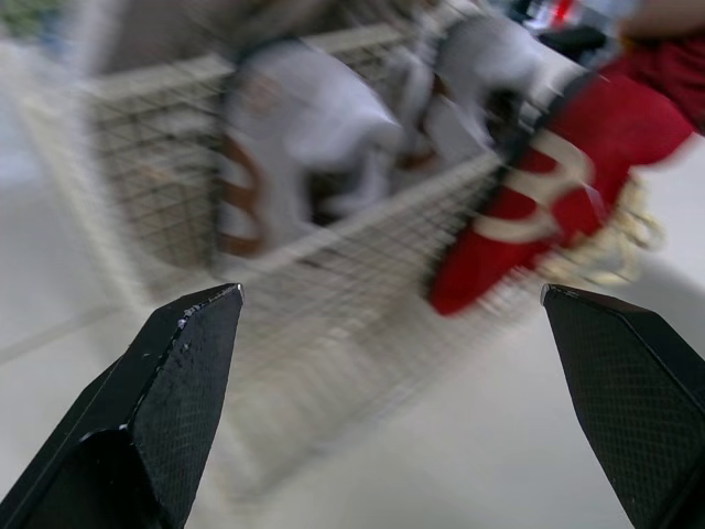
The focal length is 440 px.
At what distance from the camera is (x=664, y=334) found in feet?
0.230

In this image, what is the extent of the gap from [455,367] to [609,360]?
233 millimetres

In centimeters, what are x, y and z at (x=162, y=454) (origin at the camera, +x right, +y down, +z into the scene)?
(-2.8, 2.8, 6.3)

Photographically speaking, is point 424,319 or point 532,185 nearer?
point 532,185

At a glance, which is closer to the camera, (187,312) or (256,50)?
(187,312)

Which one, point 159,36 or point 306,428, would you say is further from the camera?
point 306,428

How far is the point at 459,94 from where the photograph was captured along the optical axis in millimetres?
220

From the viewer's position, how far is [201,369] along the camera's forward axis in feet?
0.250

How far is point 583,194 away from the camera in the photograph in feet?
0.691

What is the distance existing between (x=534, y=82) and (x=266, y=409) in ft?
0.779

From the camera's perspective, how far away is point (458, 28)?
0.228 meters

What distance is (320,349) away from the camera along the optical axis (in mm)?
297

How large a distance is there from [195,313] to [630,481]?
7.7cm

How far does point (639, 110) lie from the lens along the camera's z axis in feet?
0.661

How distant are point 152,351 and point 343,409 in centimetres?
22.3

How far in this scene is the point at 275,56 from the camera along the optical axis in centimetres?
16.9

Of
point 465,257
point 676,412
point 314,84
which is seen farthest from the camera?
point 465,257

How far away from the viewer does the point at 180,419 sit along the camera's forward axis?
68mm

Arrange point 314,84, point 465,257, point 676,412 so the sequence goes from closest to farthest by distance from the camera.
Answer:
point 676,412
point 314,84
point 465,257

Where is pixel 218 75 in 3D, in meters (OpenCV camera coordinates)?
(-0.057, -0.078, 0.180)

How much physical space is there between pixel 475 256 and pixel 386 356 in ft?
0.328

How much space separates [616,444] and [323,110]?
0.444 ft

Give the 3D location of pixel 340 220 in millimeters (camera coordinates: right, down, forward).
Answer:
(-6, -19, 197)
